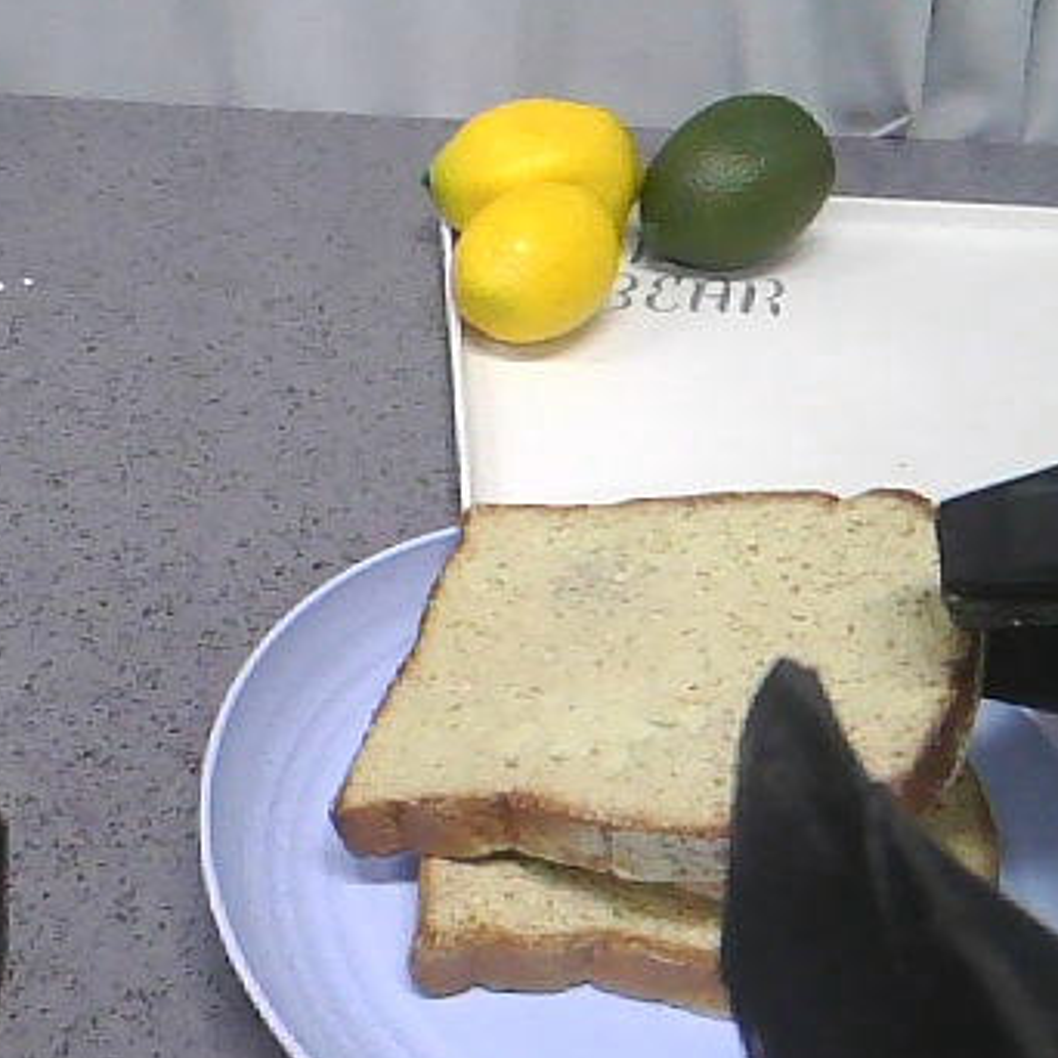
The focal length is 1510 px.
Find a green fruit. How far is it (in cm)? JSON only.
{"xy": [737, 174], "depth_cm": 60.5}
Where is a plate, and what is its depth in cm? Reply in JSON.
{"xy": [428, 1047], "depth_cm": 34.8}
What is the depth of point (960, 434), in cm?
56.1
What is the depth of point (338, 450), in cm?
53.0
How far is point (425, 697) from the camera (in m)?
0.38
